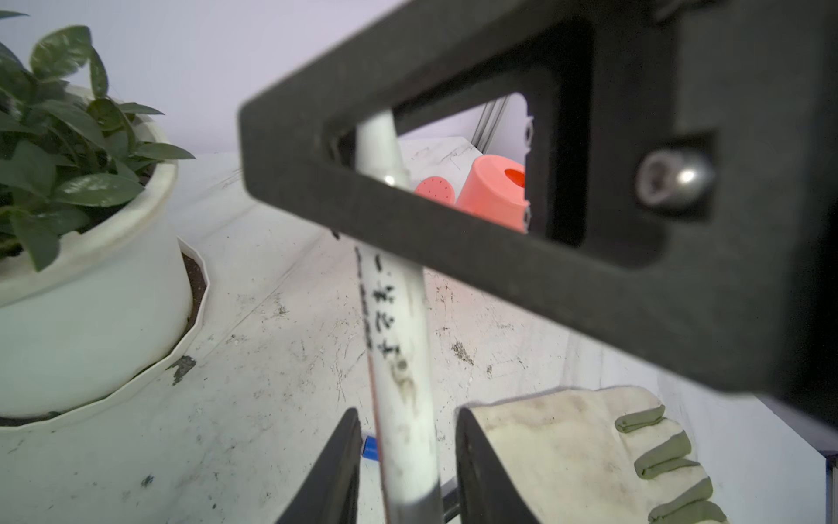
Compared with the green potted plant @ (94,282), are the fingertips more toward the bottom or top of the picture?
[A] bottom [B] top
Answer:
A
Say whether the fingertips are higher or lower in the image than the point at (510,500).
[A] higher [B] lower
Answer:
A
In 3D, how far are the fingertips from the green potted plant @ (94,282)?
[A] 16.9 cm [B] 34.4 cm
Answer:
A
